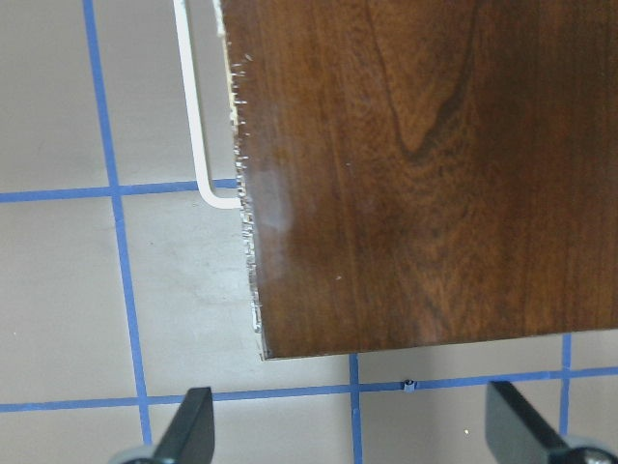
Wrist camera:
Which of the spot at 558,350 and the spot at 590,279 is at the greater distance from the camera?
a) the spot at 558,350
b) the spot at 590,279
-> a
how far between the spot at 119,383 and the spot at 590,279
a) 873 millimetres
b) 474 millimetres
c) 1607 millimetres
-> b
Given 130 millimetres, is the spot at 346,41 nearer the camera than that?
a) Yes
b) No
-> b
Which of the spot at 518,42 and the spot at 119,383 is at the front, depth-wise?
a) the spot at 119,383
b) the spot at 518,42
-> b
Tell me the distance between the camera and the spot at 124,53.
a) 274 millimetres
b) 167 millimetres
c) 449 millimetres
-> c
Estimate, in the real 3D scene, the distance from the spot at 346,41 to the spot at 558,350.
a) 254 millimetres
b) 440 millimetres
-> b
